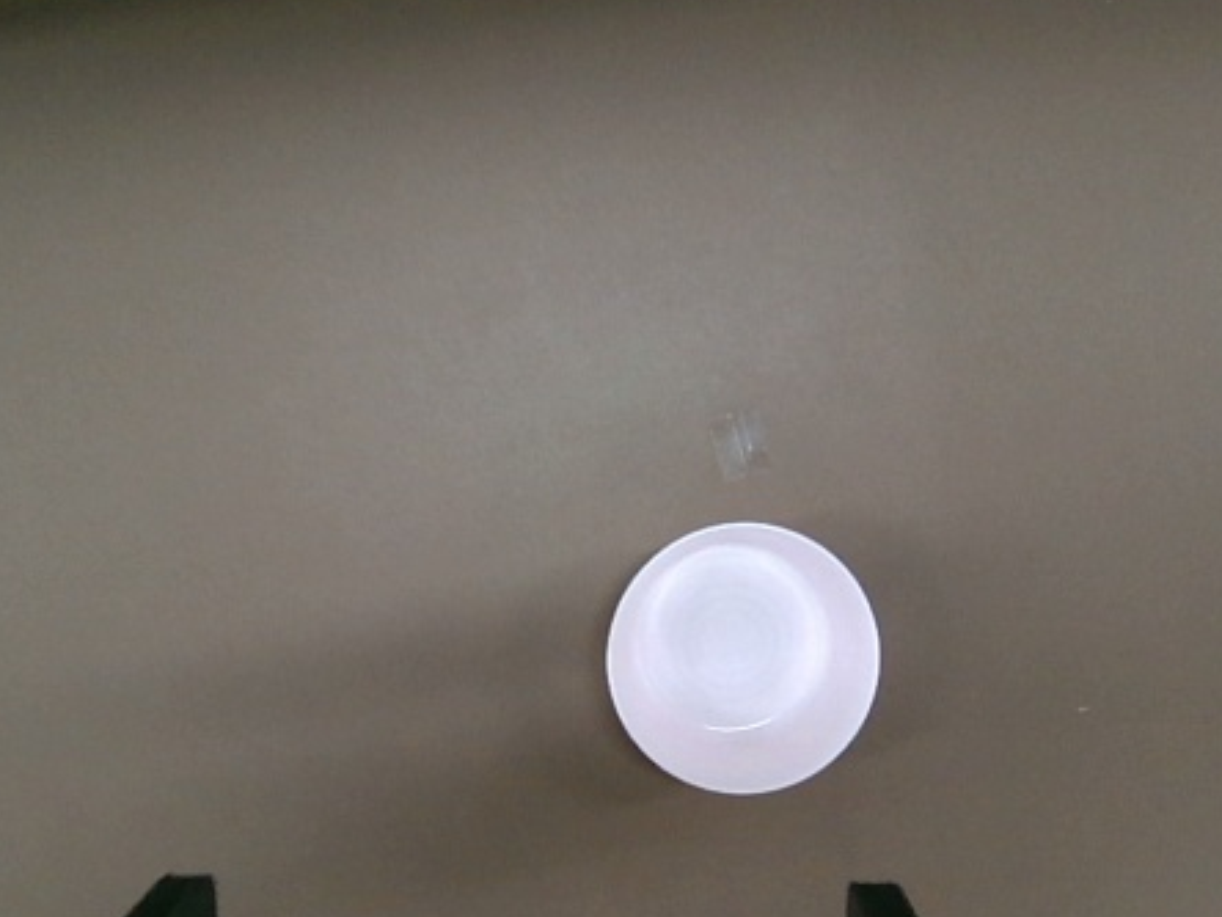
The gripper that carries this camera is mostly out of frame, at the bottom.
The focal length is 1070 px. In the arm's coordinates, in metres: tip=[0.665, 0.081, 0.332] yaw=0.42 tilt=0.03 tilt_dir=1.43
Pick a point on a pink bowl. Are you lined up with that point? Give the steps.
Pink bowl: at (747, 662)
Spot straight below the gripper: (571, 587)
Error right in the image ≈ 0.083 m
Error up in the image ≈ -0.038 m
Image right, in the arm's axes = (cos(yaw), sin(yaw)) = (cos(0.42), sin(0.42)) = (0.913, 0.408)
Image up, in the arm's axes = (-sin(yaw), cos(yaw)) = (-0.408, 0.913)
Move = error right · image right + error up · image up = 0.083 · (0.913, 0.408) + (-0.038) · (-0.408, 0.913) = (0.091, -0.001) m
Target = tip + move = (0.665, 0.081) + (0.091, -0.001) = (0.756, 0.080) m
Distance to move = √(0.091² + (-0.001)²) = 0.091 m
Lined up (within 0.02 m)? 0.091 ≥ 0.02, so no
